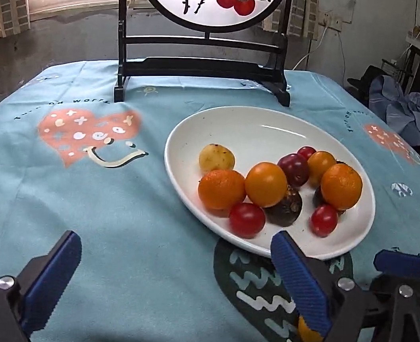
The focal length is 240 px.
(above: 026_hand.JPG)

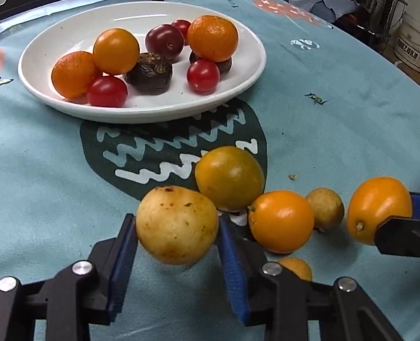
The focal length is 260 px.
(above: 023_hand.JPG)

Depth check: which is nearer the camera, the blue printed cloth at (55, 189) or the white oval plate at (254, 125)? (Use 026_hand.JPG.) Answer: The blue printed cloth.
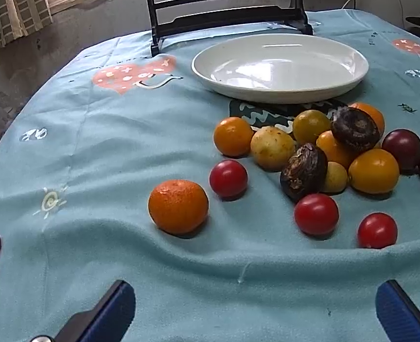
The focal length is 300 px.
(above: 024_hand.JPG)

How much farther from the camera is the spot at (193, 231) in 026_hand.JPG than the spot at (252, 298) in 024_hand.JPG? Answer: 4.6 cm.
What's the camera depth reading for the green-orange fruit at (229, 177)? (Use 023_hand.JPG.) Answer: 14.0 cm.
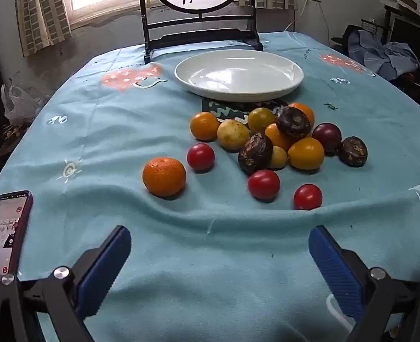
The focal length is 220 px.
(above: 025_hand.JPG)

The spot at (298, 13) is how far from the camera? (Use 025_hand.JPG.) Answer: 105.5 cm.
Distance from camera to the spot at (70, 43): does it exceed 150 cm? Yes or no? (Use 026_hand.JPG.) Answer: No.
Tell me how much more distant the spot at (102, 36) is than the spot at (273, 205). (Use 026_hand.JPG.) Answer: 67.2 cm.
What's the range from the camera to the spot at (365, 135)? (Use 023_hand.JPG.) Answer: 22.4 cm.
